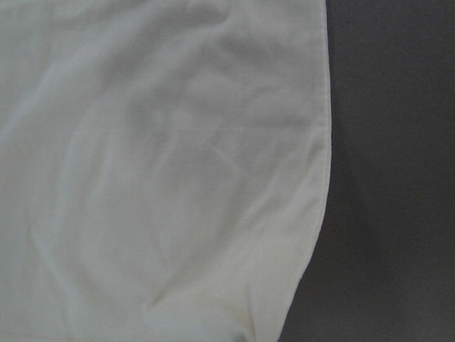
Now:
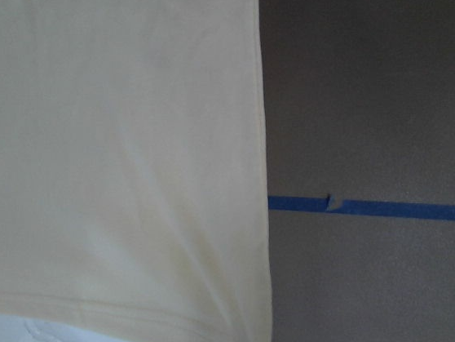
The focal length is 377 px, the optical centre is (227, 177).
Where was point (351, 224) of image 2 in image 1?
out of view
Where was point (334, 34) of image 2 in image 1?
[395, 276]
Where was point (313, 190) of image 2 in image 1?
out of view
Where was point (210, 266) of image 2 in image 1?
out of view
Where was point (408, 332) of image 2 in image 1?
out of view
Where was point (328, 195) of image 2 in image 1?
out of view
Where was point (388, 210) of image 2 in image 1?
out of view
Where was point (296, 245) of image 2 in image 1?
out of view
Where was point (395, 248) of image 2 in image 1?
out of view
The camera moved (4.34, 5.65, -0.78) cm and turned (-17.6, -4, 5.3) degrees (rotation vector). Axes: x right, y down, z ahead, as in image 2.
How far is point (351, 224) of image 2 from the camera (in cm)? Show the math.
Match in image 1: out of view, so can't triangulate
Depth by eye ≈ 23.5 cm
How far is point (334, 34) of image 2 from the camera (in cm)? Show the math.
Match in image 1: (395, 276)
Lens distortion: small
With the camera's turn undone = (395, 276) rotated by (17.6, 4, -5.3) degrees = (426, 142)
Shift in y = 142 - 34 = 108 px
Pixels from centre = 142 - 177 = -35 px
Depth = (focal length · move down - pixels from centre · move ahead) / shift = (377 · 5.65 - (-35) · (-0.78)) / 108 = (2130.05 - 27.3) / 108 = 2102.75 / 108 = 19.5 cm
